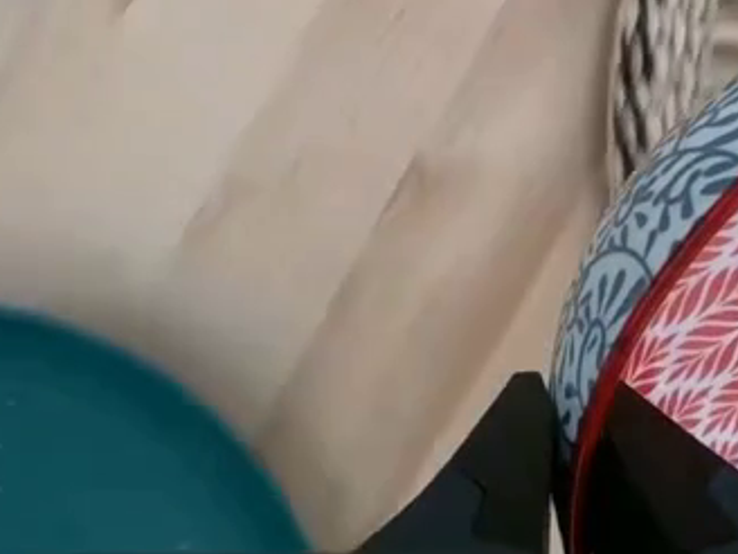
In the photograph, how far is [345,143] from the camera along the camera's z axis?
221mm

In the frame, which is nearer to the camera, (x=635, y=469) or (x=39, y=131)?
(x=635, y=469)

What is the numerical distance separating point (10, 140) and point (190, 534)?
4.76 inches

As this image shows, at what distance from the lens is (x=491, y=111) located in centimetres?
22.0

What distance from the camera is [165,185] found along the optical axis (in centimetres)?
22.3

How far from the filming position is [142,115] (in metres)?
0.223

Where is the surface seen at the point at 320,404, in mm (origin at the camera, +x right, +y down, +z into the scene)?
(-13, 37, 220)

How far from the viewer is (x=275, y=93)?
8.76 inches

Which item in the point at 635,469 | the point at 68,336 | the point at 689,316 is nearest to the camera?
the point at 635,469

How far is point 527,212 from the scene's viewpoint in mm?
219

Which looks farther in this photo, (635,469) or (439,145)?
(439,145)

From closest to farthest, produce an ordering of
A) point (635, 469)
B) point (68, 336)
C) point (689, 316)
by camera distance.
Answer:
point (635, 469)
point (689, 316)
point (68, 336)

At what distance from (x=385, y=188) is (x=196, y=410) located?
8.2cm

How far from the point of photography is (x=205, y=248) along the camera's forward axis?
22.2 centimetres

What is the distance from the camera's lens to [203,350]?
0.221 m

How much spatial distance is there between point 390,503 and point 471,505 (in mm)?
162

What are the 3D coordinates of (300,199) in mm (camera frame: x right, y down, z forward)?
(-19, -23, 222)

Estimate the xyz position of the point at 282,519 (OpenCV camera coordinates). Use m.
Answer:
(-0.022, 0.066, 0.205)

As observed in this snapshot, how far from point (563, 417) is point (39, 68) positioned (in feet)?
0.642

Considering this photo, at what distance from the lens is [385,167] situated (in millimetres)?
221

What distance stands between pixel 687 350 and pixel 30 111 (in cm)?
19.5

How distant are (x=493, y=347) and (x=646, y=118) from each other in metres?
0.085

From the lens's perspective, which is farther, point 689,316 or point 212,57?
point 212,57
